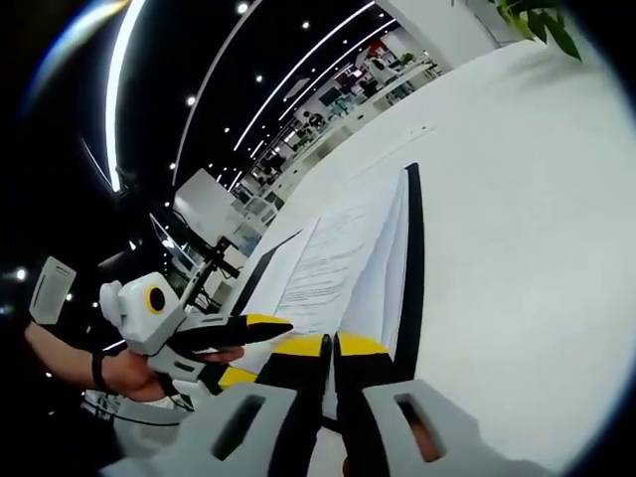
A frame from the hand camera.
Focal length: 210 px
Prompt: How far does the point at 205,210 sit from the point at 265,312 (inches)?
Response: Roughly 182.2 inches in a straight line.

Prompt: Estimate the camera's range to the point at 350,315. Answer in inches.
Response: Roughly 6.5 inches.

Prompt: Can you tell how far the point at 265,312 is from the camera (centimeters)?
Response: 30.2 centimeters or so.

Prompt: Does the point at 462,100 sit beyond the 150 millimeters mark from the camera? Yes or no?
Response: Yes

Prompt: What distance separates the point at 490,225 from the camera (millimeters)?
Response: It's about 123 millimeters away.

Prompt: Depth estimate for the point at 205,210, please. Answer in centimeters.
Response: The point at 205,210 sits about 406.2 centimeters away.

